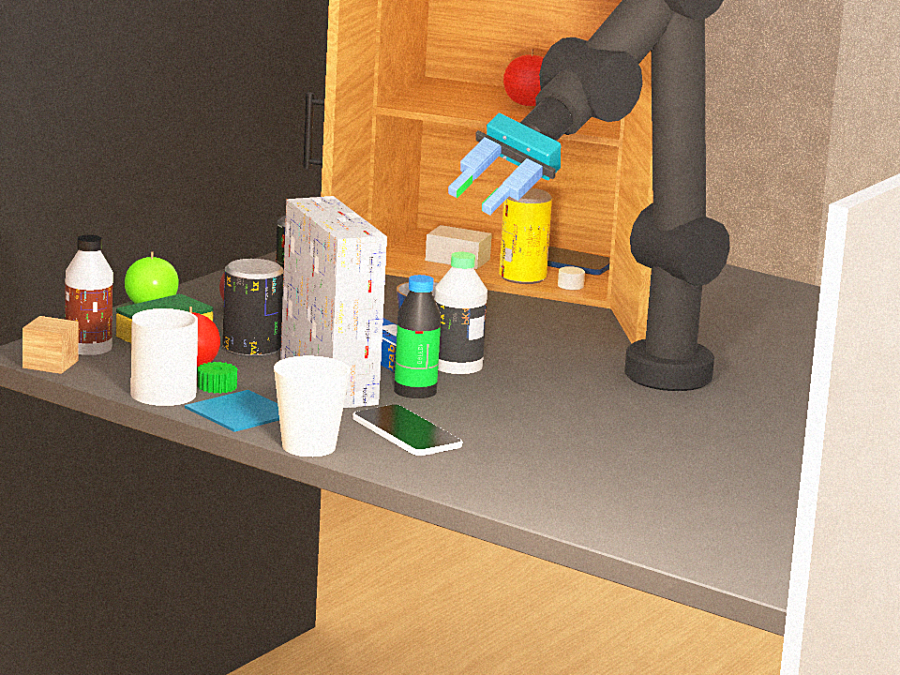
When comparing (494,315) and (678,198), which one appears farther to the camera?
(494,315)

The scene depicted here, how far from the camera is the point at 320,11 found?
4.112 meters

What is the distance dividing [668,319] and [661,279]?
0.051 metres

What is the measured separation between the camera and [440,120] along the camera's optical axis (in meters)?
3.628

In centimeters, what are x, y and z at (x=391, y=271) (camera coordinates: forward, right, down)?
(371.7, -8.2, -9.2)

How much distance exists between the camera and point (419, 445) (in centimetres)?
308.3

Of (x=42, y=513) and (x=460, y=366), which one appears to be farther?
(x=42, y=513)

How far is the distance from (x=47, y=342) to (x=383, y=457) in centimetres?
47.8

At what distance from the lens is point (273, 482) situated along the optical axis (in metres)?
4.297

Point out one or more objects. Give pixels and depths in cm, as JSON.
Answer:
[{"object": "bottle", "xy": [90, 296], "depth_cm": 331.4}, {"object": "mug", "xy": [164, 356], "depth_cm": 316.4}]

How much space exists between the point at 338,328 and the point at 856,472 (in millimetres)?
720

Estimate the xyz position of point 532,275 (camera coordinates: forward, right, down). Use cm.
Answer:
(367.5, 11.4, -8.6)

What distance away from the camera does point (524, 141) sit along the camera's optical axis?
3.109 metres

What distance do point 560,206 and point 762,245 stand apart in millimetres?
2075

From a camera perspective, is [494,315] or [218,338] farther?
[494,315]

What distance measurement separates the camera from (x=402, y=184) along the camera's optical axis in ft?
12.515

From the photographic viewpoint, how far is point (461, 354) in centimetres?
334.0

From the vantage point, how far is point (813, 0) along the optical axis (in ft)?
18.460
